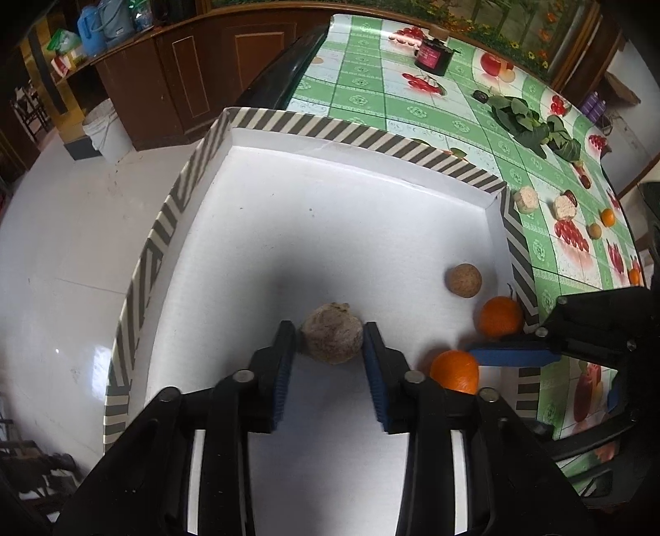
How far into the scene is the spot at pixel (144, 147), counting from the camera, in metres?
Around 1.117 m.
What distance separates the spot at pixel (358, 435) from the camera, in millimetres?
Its depth is about 115 mm.
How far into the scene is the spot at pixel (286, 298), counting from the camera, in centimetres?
Its depth is about 13.8 cm.
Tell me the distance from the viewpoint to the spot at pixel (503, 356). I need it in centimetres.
Roughly 10.9 cm from the viewpoint.
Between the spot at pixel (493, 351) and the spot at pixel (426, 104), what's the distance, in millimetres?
Straight line: 287 mm.
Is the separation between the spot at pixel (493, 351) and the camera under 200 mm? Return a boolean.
True
